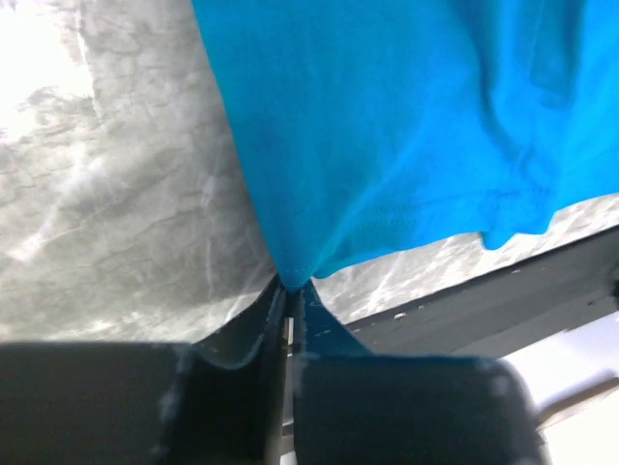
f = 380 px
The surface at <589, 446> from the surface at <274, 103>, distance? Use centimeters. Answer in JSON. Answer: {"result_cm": 92.6}
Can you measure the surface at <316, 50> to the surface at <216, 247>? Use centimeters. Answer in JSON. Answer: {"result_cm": 6.9}
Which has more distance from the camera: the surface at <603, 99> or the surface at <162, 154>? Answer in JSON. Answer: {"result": "surface at <603, 99>"}
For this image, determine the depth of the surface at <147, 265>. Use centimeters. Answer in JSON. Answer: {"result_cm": 12.2}
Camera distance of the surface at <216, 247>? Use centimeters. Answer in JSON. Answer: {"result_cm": 12.8}
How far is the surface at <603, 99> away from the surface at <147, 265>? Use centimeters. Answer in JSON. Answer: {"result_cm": 18.0}
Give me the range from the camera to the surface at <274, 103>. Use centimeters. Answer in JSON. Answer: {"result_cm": 10.1}
